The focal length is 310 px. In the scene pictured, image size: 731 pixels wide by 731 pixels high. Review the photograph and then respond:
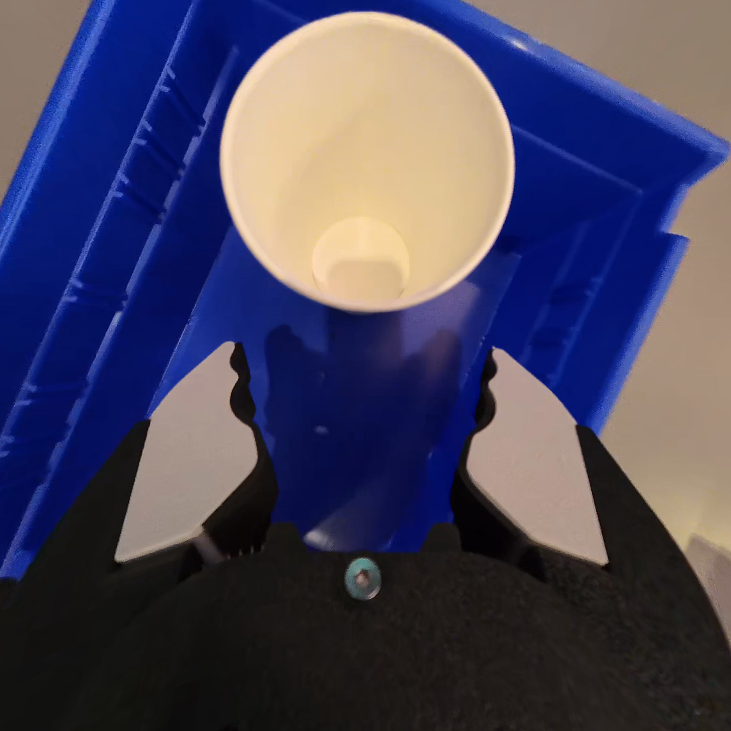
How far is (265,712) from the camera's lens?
37 millimetres

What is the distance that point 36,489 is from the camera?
14.9 centimetres

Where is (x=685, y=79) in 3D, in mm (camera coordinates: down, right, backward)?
(-196, 218, -209)

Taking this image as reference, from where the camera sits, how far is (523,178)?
0.150 metres

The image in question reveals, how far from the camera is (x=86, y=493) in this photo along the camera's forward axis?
0.064 meters

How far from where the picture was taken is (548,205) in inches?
6.24

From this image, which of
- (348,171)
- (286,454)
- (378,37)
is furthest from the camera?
(286,454)

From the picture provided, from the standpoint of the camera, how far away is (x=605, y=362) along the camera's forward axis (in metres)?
0.115

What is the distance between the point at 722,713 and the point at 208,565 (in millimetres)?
81

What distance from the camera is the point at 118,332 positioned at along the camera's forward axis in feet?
0.496

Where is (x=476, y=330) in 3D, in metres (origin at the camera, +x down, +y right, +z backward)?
(-0.024, 0.074, -0.206)

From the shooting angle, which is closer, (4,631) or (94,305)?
(4,631)

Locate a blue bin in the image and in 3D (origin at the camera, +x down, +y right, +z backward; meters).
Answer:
(118, 205), at (-0.066, -0.102, -0.127)

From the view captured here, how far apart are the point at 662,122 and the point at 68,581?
0.664 feet

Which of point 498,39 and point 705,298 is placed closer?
point 498,39

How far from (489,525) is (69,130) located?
17.2cm

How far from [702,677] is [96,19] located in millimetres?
210

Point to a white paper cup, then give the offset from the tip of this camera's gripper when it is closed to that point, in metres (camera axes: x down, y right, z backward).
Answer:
(366, 166), offset (-0.080, 0.001, 0.005)

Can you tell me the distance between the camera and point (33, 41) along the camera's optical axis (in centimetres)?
19.3
